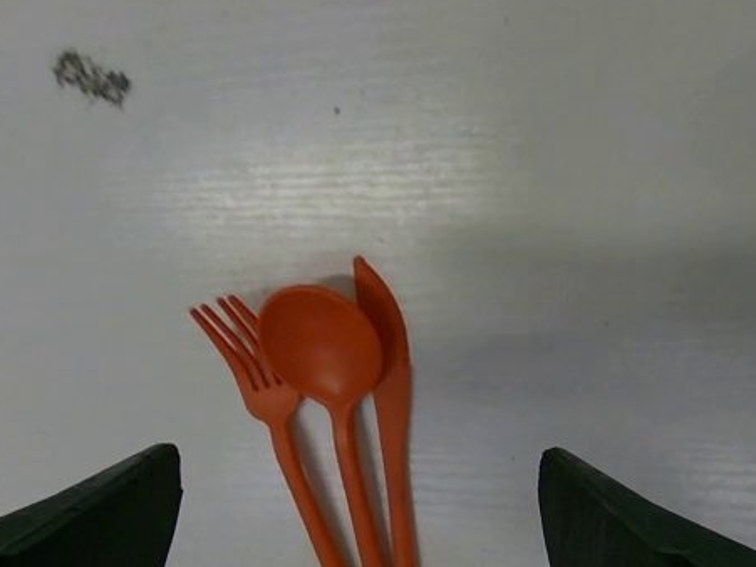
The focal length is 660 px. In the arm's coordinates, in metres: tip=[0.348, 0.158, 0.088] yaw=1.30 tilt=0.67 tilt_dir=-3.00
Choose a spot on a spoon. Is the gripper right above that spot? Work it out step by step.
Spoon: pixel (322, 341)
Where the gripper would land: (430, 383)
Error right in the picture ≈ -0.033 m
Error up in the picture ≈ 0.014 m
Picture right, in the arm's axes = (cos(yaw), sin(yaw)) = (cos(1.30), sin(1.30)) = (0.267, 0.964)
Picture up, in the arm's axes = (-sin(yaw), cos(yaw)) = (-0.964, 0.267)
Move = error right × picture right + error up × picture up = -0.033 × (0.267, 0.964) + 0.014 × (-0.964, 0.267) = (-0.022, -0.028) m
Goal = tip + move = (0.348, 0.158) + (-0.022, -0.028) = (0.326, 0.130) m
Length of the move = √((-0.022)² + (-0.028)²) = 0.036 m
Lined up (within 0.02 m)? 0.036 ≥ 0.02, so no
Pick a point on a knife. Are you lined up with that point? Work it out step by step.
Knife: pixel (394, 418)
Where the gripper would land: (430, 383)
Error right in the picture ≈ -0.012 m
Error up in the picture ≈ -0.013 m
Picture right, in the arm's axes = (cos(yaw), sin(yaw)) = (cos(1.30), sin(1.30)) = (0.267, 0.964)
Picture up, in the arm's axes = (-sin(yaw), cos(yaw)) = (-0.964, 0.267)
Move = error right × picture right + error up × picture up = -0.012 × (0.267, 0.964) + (-0.013) × (-0.964, 0.267) = (0.009, -0.015) m
Goal = tip + move = (0.348, 0.158) + (0.009, -0.015) = (0.357, 0.143) m
Length of the move = √(0.009² + (-0.015)²) = 0.017 m
Lined up (within 0.02 m)? 0.017 < 0.02, so yes
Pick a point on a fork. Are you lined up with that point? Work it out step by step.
Fork: pixel (280, 430)
Where the gripper would land: (430, 383)
Error right in the picture ≈ -0.051 m
Error up in the picture ≈ -0.020 m
Picture right, in the arm's axes = (cos(yaw), sin(yaw)) = (cos(1.30), sin(1.30)) = (0.267, 0.964)
Picture up, in the arm's axes = (-sin(yaw), cos(yaw)) = (-0.964, 0.267)
Move = error right × picture right + error up × picture up = -0.051 × (0.267, 0.964) + (-0.020) × (-0.964, 0.267) = (0.006, -0.055) m
Goal = tip + move = (0.348, 0.158) + (0.006, -0.055) = (0.354, 0.103) m
Length of the move = √(0.006² + (-0.055)²) = 0.055 m
Lined up (within 0.02 m)? 0.055 ≥ 0.02, so no
